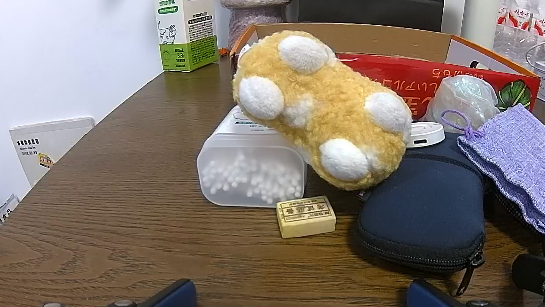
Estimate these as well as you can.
Suppose a bug flipped the camera feed horizontally. Would the navy zip pouch then show up to the right or left of the beige eraser?
Answer: Left.
If the navy zip pouch slides left in the image, does the sideways gap between it and the beige eraser get smaller?
Answer: Yes.
In a left-right mirrored copy of this photo, which side shows the purple cloth bag at (528, 168), left or right?
Answer: Left.
